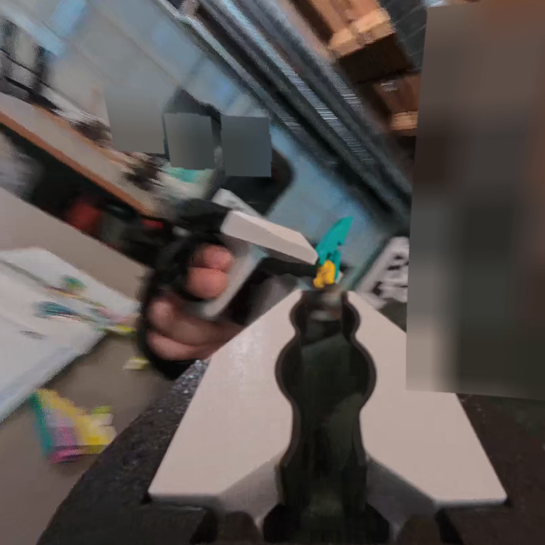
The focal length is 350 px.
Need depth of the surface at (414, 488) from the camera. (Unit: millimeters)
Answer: Estimated at 56 millimeters.
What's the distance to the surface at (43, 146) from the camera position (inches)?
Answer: 60.8 inches or so.
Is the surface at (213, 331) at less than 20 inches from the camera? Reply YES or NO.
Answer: YES.
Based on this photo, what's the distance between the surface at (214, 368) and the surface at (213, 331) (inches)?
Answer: approx 5.9 inches
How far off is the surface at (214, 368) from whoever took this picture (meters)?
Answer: Somewhere near 0.093 meters.
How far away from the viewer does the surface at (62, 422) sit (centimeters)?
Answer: 22.3 centimeters or so.
